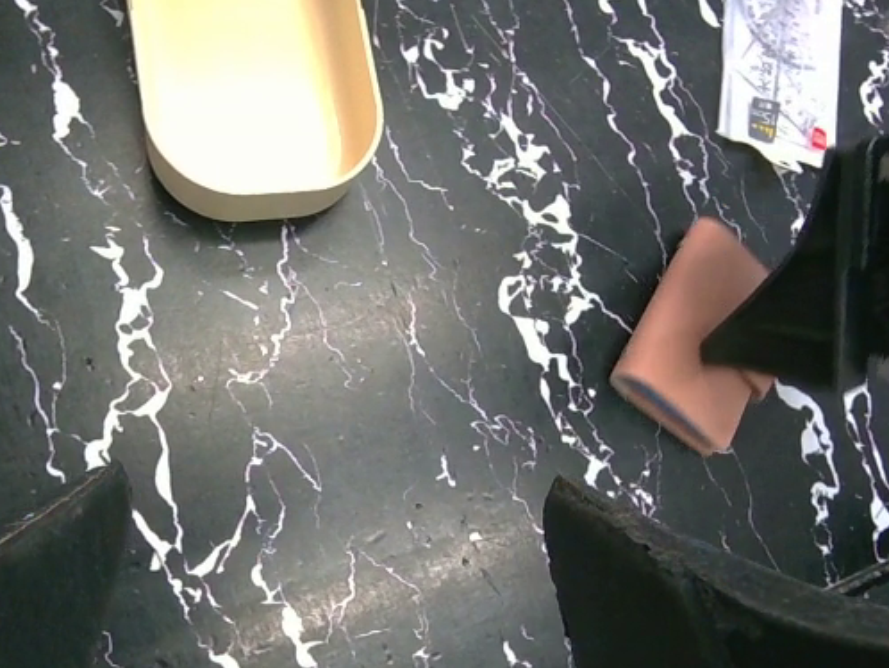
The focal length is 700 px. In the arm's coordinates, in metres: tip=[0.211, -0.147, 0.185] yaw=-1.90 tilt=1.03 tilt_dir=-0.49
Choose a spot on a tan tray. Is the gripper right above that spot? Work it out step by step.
Tan tray: at (261, 108)
Where the gripper would land: (242, 490)
Offset right in the image ≈ 0.003 m
Offset up in the image ≈ 0.182 m
Image right, in the arm's axes = (cos(yaw), sin(yaw)) = (cos(-1.90), sin(-1.90)) = (-0.323, -0.946)
Image up, in the arm's axes = (-sin(yaw), cos(yaw)) = (0.946, -0.323)
Move = offset right × image right + offset up × image up = 0.003 × (-0.323, -0.946) + 0.182 × (0.946, -0.323) = (0.171, -0.062) m
New position = tip + move = (0.211, -0.147) + (0.171, -0.062) = (0.382, -0.209) m
Distance to move = √(0.171² + (-0.062)²) = 0.182 m
Lined up (within 0.02 m)? 0.182 ≥ 0.02, so no
